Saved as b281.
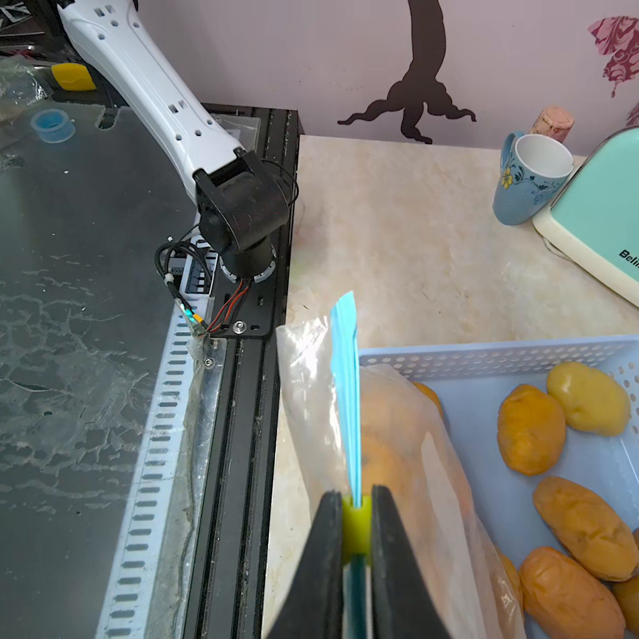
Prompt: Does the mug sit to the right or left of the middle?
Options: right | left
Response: right

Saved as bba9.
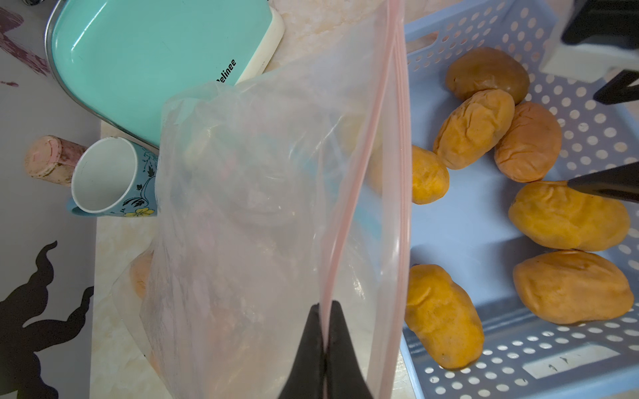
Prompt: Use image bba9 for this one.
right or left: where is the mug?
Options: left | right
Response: left

